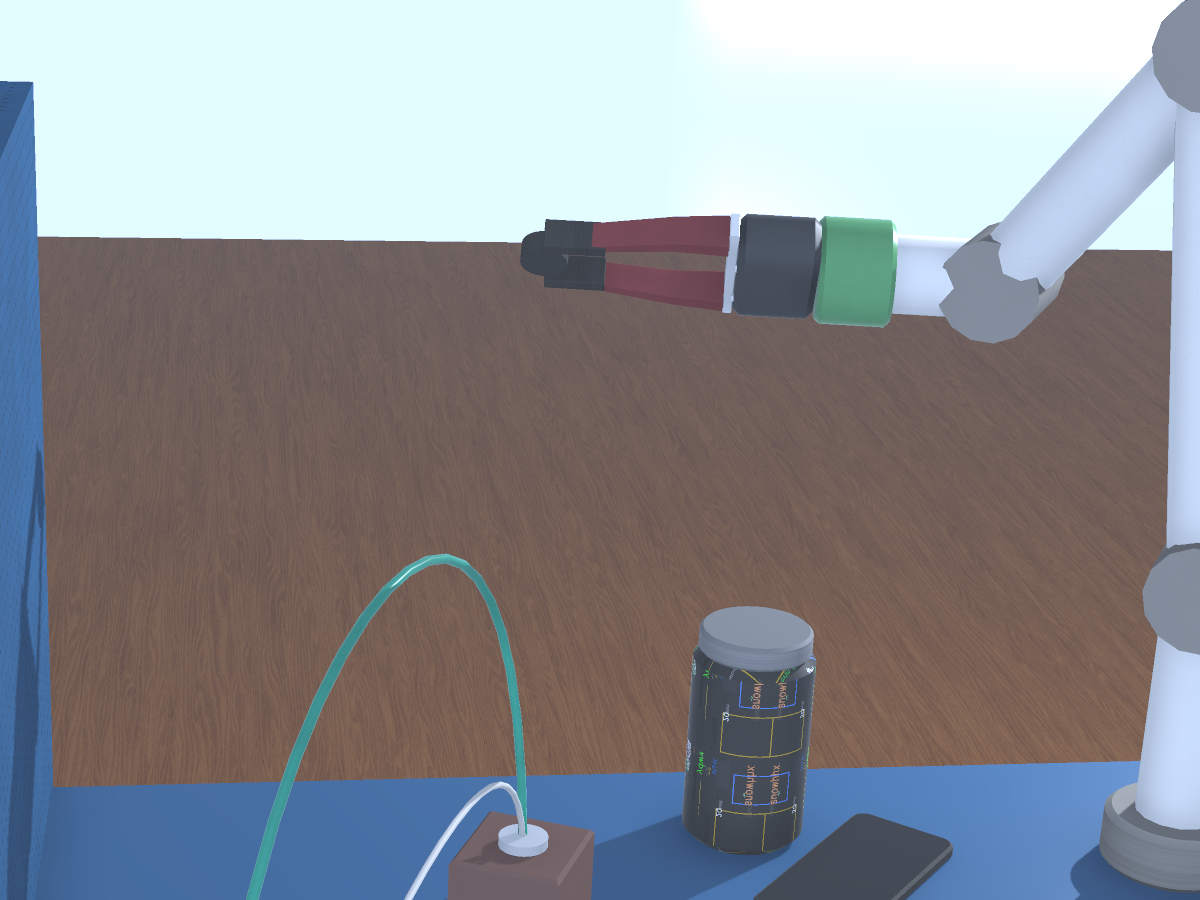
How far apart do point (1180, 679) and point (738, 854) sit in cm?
28.4

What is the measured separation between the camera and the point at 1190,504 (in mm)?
1347

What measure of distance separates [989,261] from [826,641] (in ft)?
7.066

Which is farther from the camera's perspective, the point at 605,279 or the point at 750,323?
the point at 750,323

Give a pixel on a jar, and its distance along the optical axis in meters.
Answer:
(749, 730), 1.386 meters

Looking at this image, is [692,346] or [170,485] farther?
[692,346]

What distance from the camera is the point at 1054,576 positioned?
152.24 inches

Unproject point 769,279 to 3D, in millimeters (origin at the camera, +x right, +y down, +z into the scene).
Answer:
(107, -107, 1468)

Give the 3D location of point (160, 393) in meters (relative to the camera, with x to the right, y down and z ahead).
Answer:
(-0.857, -0.110, 4.557)

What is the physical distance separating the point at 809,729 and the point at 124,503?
2.726 m

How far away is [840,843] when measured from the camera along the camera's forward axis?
1422mm

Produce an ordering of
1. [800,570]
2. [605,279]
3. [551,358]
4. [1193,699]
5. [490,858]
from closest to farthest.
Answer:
1. [490,858]
2. [1193,699]
3. [605,279]
4. [800,570]
5. [551,358]

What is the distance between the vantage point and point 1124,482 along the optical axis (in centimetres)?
433.9

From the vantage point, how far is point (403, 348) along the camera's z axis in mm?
4931

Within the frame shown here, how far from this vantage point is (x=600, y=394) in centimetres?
469.3

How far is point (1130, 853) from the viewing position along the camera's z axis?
140.6 cm

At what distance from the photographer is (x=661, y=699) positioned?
333.4cm

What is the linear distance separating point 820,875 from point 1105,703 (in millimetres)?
2106
